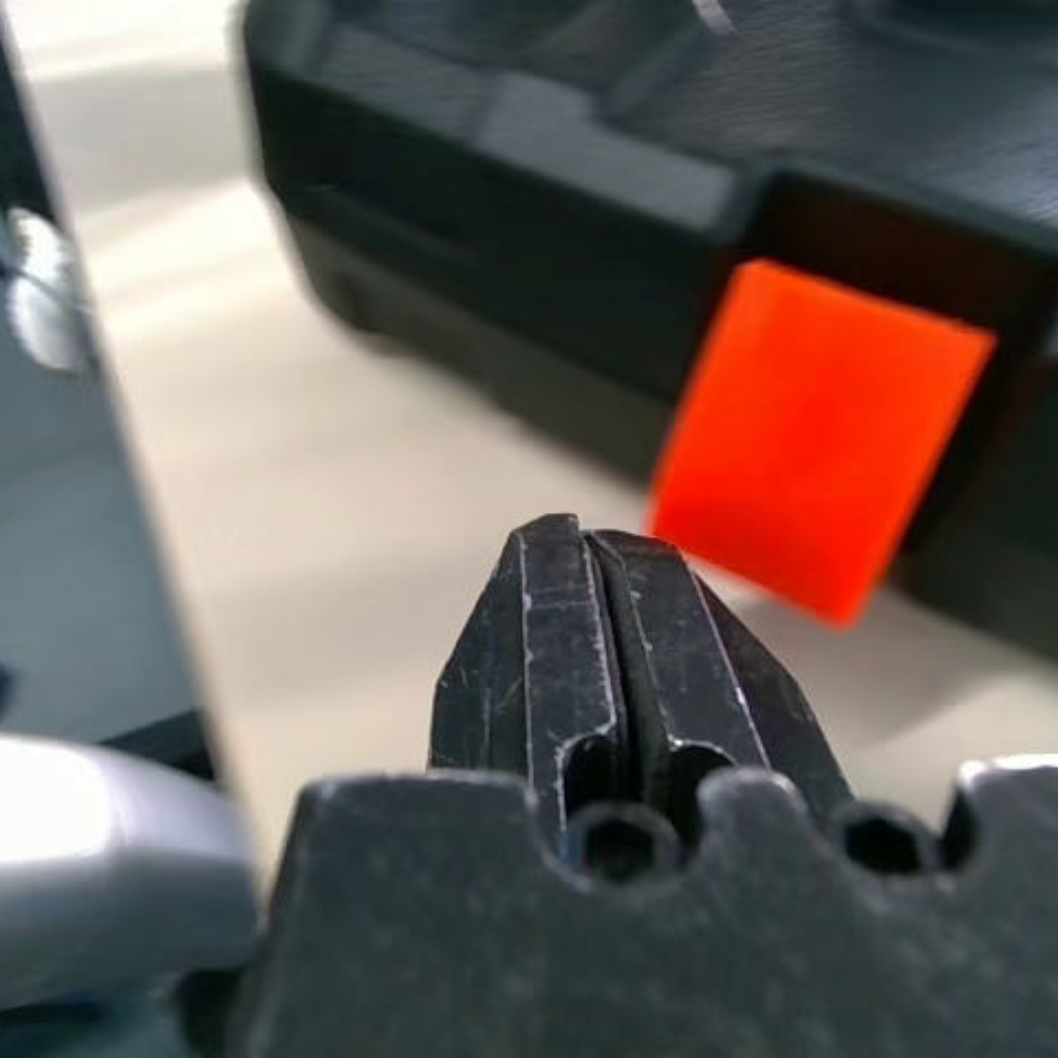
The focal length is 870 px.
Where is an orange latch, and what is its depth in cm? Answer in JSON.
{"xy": [821, 433], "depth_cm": 10.6}
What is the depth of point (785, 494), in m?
0.11
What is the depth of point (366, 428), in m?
0.16
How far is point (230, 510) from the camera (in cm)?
15.0
